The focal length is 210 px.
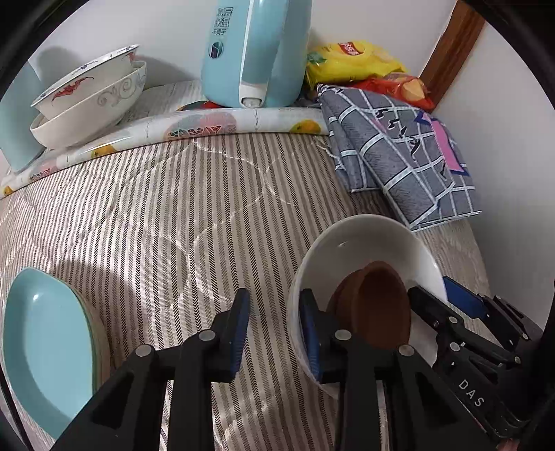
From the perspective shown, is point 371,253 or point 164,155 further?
point 164,155

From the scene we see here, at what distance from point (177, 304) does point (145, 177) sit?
0.13 meters

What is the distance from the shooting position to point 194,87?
26.5 cm

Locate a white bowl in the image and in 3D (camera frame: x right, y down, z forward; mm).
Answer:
(350, 239), at (52, -1, 139)

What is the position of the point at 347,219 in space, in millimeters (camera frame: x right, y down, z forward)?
(44, -13, 123)

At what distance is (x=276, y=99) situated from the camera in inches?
8.92

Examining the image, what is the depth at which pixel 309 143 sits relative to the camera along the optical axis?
0.782ft

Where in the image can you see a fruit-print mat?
(208, 125)

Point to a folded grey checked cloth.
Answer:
[399, 149]

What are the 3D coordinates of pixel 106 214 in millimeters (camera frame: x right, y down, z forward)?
(-162, -26, 158)

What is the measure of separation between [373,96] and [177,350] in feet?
0.99

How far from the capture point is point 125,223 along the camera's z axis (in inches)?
6.28

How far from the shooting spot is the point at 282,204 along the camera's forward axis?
194mm

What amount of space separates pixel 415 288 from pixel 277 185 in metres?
0.15

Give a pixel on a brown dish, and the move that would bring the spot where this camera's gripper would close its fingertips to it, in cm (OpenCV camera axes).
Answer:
(378, 305), offset (7.0, 0.8, -0.3)

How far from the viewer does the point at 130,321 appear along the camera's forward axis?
0.13 metres

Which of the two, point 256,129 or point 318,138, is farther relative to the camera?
point 318,138

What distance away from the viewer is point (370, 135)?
0.17 metres

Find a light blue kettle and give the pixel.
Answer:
(256,52)

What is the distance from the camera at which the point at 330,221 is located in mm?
195

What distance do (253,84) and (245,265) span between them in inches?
7.74
